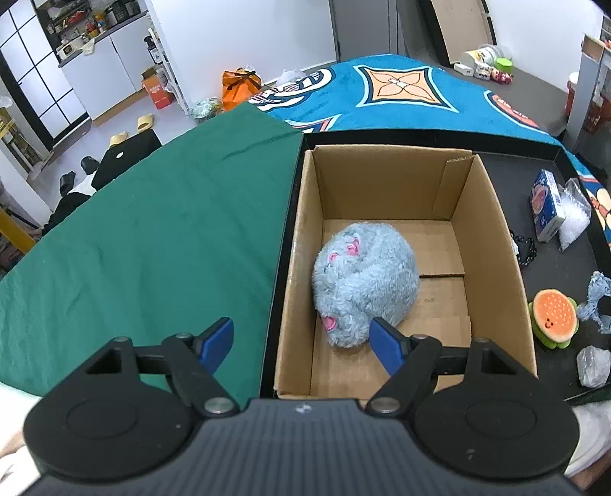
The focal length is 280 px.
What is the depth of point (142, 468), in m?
0.04
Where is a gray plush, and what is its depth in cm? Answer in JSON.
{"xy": [366, 276], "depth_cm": 18.6}
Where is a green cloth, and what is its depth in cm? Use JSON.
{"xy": [172, 248], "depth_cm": 34.8}
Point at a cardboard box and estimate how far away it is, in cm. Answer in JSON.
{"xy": [438, 195], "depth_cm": 25.0}
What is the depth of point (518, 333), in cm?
13.5
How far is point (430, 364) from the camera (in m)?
0.08
